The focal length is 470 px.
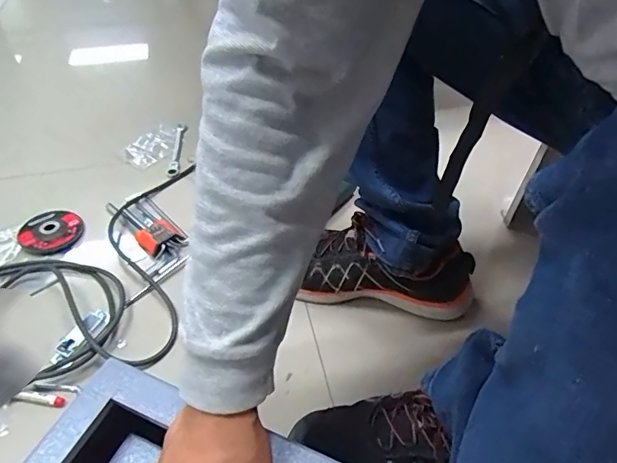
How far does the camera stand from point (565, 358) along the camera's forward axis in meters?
0.198

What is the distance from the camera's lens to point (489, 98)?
408mm

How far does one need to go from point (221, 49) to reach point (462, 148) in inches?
10.13

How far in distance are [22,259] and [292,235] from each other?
1.753ft

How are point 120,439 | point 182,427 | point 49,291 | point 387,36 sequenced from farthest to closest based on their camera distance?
point 49,291
point 120,439
point 182,427
point 387,36

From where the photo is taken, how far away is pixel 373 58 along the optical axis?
0.304 m

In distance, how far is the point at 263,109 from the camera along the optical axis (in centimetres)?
28.6

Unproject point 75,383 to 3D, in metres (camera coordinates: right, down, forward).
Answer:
(-0.279, 0.182, 0.567)

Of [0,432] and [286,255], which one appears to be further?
[0,432]

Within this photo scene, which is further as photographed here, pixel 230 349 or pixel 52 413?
pixel 52 413

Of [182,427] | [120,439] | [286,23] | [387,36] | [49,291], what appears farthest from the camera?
[49,291]

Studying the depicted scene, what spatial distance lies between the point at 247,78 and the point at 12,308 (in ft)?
1.761

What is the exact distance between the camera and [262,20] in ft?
0.843

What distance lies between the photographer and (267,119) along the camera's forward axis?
28.9cm

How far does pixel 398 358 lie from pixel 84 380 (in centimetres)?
40.0

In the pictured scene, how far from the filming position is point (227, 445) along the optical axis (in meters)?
0.308

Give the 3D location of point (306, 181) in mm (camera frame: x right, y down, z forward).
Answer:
(-1, -33, 308)

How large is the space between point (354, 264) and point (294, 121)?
318 millimetres

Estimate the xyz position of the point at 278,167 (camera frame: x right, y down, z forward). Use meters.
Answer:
(-0.019, -0.041, 0.300)

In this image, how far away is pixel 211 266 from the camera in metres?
0.313

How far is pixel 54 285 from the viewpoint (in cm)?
66.0

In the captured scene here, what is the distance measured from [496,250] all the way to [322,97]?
51.4 cm
